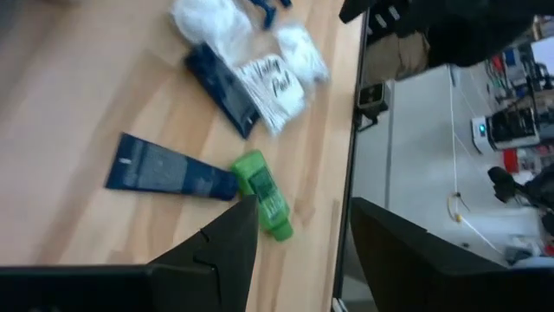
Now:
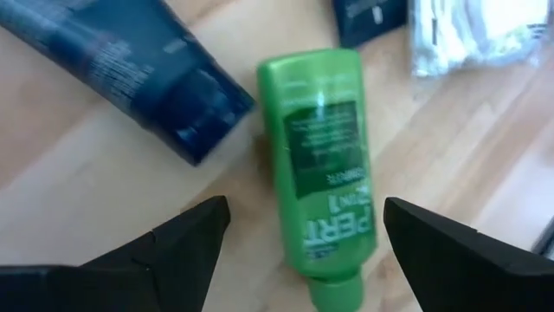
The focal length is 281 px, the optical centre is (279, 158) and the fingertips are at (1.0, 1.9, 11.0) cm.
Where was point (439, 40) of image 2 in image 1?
[273, 121]
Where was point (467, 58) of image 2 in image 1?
[285, 120]
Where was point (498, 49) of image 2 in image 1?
[293, 111]
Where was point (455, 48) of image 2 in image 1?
[280, 120]
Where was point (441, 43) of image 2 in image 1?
[274, 121]
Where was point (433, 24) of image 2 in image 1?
[269, 117]
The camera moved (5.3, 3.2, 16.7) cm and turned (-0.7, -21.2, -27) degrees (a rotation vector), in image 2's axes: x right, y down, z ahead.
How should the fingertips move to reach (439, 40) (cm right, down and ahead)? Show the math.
Same point in image 1: (273, 121)
Lens distortion: small
Without the rotation = (273, 121) rotated by (0.7, 21.2, 27) degrees = (398, 142)
Parallax in y = 142 − 40 = 102 px
Pixels from centre = 142 − 158 = -16 px
Depth = (focal length × move down − pixels from centre × move ahead) / parallax = (281 × 3.2 − (-16) × 16.7) / 102 = (899.2 − (-267.2)) / 102 = 1166.4 / 102 = 11.4 cm
Right of the camera = (x − centre x) × depth / focal length = (439 − 279) × 11.4 / 281 = 6.5 cm
Down from the camera = (y − centre y) × depth / focal length = (40 − 158) × 11.4 / 281 = -4.8 cm
Offset = (right, down, depth) − fingertips = (6.5, -4.8, 11.4) − (1.0, 1.9, 11.0) = (5.5, -6.7, 0.4) cm
Between the fingers? no
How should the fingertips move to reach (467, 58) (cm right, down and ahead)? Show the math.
Same point in image 1: (285, 120)
Lens distortion: small
Without the rotation = (285, 120) rotated by (0.7, 21.2, 27) degrees = (411, 146)
Parallax in y = 146 − 58 = 88 px
Pixels from centre = 146 − 158 = -12 px
Depth = (focal length × move down − pixels from centre × move ahead) / parallax = (281 × 3.2 − (-12) × 16.7) / 88 = (899.2 − (-200.4)) / 88 = 1099.6 / 88 = 12.5 cm
Right of the camera = (x − centre x) × depth / focal length = (467 − 279) × 12.5 / 281 = 8.4 cm
Down from the camera = (y − centre y) × depth / focal length = (58 − 158) × 12.5 / 281 = -4.4 cm
Offset = (right, down, depth) − fingertips = (8.4, -4.4, 12.5) − (1.0, 1.9, 11.0) = (7.4, -6.3, 1.5) cm
Between the fingers? no
